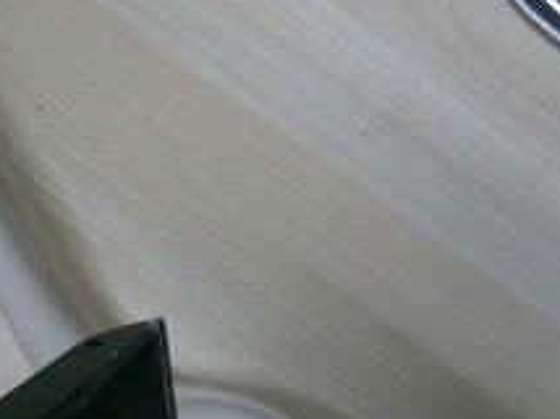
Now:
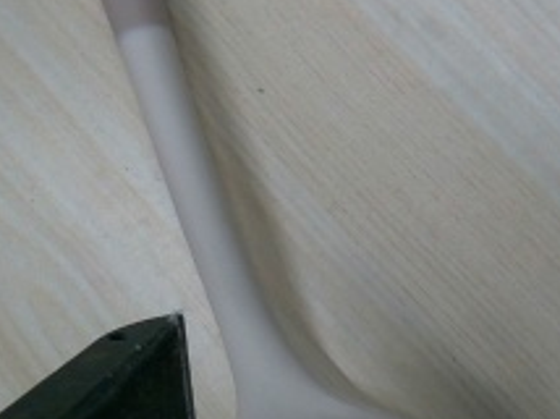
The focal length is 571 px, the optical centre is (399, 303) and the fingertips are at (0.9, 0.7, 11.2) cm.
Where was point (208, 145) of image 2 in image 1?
out of view
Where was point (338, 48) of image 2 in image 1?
[109, 58]
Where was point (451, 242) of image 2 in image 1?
[241, 217]
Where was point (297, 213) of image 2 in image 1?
[91, 217]
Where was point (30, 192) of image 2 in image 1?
out of view
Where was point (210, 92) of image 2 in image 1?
out of view
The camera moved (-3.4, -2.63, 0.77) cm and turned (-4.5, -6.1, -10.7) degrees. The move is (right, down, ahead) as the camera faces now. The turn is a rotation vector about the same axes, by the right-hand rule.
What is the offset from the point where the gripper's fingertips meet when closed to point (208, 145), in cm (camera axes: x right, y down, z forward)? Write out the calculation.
Same point in image 1: out of view, so can't triangulate
Estimated depth ≈ 16.0 cm
Right of the camera = (x − centre x) × depth / focal length = (208 − 399) × 16.0 / 571 = -5.4 cm
Down from the camera = (y − centre y) × depth / focal length = (145 − 303) × 16.0 / 571 = -4.4 cm
Offset = (right, down, depth) − fingertips = (-5.4, -4.4, 16.0) − (0.9, 0.7, 11.2) = (-6.3, -5.1, 4.8) cm
If I closed now, would that point be between the fingertips? no
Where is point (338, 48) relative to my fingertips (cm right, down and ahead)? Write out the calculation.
Same point in image 1: (109, 58)
Lens distortion: small
Corrected for the turn = (109, 58) rotated by (4.5, 6.1, 10.7) degrees = (225, -30)
Shift in x = 225 − 338 = -113 px
Pixels from centre = 225 − 399 = -174 px
Depth = (focal length × move right − pixels from centre × move ahead) / shift = (571 × (-3.4) − (-174) × 0.77) / (-113) = (-1941.4 − (-133.98)) / (-113) = -1807.42 / (-113) = 16.0 cm
Right of the camera = (x − centre x) × depth / focal length = (338 − 399) × 16.0 / 571 = -1.7 cm
Down from the camera = (y − centre y) × depth / focal length = (48 − 303) × 16.0 / 571 = -7.1 cm
Offset = (right, down, depth) − fingertips = (-1.7, -7.1, 16.0) − (0.9, 0.7, 11.2) = (-2.6, -7.8, 4.8) cm
If I closed now, would that point be between the fingertips? no
